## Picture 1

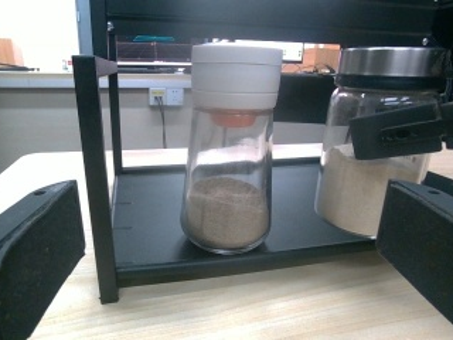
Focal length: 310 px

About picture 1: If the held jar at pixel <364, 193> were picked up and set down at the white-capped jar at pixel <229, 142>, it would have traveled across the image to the left.
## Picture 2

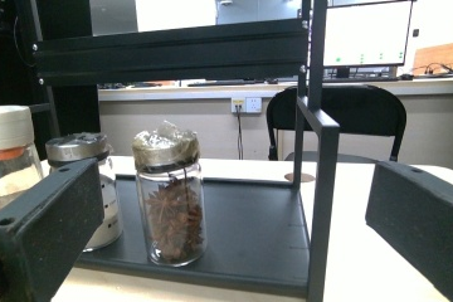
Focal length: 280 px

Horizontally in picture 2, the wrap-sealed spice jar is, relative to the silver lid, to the right.
